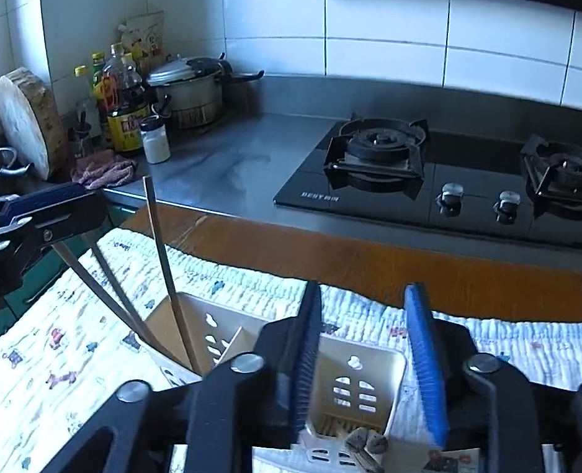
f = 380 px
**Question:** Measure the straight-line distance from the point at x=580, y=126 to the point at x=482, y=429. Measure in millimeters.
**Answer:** 1027 mm

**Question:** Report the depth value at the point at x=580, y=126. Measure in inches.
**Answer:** 29.5 in

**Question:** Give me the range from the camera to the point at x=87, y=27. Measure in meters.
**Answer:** 0.895 m

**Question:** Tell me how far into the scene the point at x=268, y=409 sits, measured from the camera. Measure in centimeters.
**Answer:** 7.9 cm

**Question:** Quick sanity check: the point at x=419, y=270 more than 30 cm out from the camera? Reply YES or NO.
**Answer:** YES

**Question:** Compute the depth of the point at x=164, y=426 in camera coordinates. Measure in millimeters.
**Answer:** 78 mm

